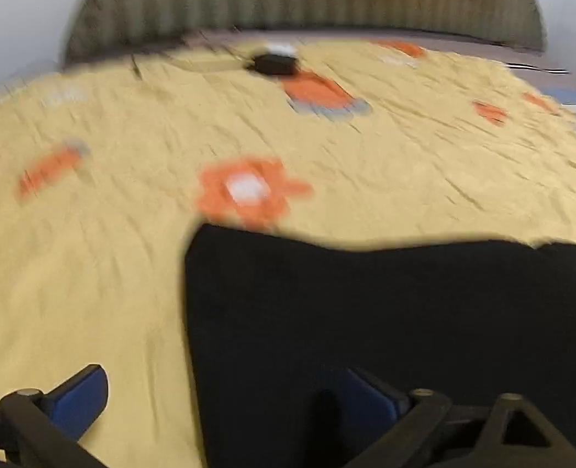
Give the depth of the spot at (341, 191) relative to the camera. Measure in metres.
Roughly 0.322 metres.
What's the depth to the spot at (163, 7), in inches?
Roughly 37.7 inches.
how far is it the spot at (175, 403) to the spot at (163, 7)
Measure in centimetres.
Roughly 108.6 centimetres.
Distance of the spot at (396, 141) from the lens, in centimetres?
Roughly 41.0 centimetres.
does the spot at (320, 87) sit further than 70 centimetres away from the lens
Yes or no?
No.
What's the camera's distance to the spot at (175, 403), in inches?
Roughly 6.6 inches.
